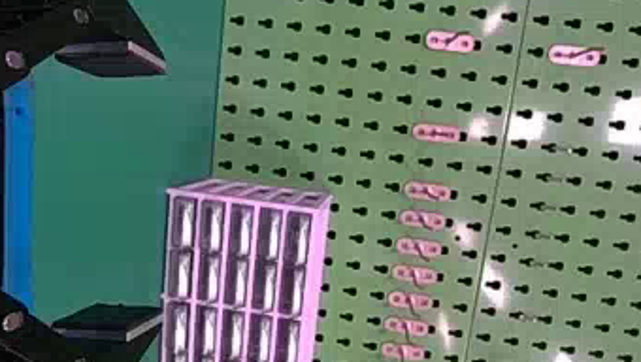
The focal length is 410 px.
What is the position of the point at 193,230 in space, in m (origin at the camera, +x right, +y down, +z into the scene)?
(-0.183, 0.072, 0.598)

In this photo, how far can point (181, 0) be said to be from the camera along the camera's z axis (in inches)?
22.31

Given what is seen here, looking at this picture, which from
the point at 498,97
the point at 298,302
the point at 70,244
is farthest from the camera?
the point at 498,97

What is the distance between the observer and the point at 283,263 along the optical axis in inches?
23.22

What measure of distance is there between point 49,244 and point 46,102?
13.0cm

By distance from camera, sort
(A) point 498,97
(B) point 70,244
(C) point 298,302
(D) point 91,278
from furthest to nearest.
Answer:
(A) point 498,97
(C) point 298,302
(D) point 91,278
(B) point 70,244

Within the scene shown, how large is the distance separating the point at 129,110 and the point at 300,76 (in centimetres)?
30.4

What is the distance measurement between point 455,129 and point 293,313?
1.294 ft

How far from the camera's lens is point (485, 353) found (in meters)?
0.709

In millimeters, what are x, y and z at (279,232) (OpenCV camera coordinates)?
(-56, 73, 575)

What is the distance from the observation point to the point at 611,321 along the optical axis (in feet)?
2.198

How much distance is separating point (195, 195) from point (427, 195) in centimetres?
37.8

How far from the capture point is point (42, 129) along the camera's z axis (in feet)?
1.192

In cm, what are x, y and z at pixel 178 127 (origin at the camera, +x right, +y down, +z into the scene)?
(-20.5, -7.8, 60.3)

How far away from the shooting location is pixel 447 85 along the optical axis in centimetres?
66.7

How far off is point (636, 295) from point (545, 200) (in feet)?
0.753

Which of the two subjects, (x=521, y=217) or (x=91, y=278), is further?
(x=521, y=217)

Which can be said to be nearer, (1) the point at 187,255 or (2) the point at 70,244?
(2) the point at 70,244

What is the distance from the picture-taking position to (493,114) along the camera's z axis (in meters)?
0.666

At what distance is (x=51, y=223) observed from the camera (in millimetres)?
391

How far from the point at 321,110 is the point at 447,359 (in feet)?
1.671

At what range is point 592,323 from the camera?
0.675 meters

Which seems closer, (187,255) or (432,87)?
(187,255)
